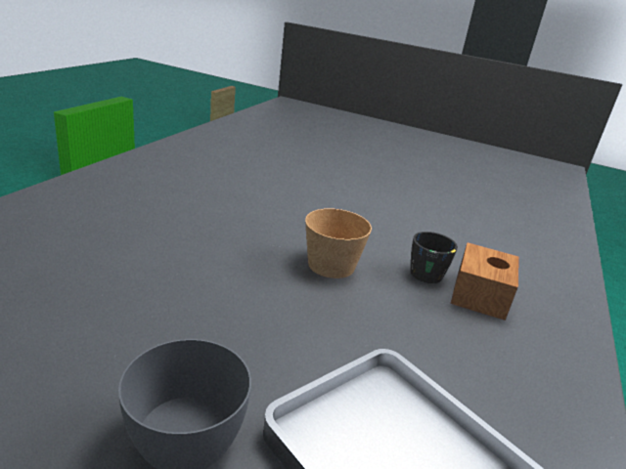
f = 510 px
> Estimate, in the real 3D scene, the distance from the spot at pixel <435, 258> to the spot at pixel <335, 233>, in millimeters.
~156 millimeters
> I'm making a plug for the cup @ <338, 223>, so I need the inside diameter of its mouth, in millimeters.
~93 millimeters
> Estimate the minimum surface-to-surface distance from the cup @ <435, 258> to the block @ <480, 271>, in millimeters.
~12 millimeters
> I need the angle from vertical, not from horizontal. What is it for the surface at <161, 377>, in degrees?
~13 degrees
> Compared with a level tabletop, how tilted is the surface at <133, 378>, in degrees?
~85 degrees
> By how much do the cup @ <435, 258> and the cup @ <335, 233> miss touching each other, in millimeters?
~67 millimeters
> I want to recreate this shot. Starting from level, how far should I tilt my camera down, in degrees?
~28 degrees
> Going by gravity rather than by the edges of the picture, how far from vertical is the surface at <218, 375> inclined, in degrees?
~12 degrees
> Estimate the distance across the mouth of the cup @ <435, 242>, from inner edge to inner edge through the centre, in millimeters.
~60 millimeters
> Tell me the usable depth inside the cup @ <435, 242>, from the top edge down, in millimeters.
~54 millimeters
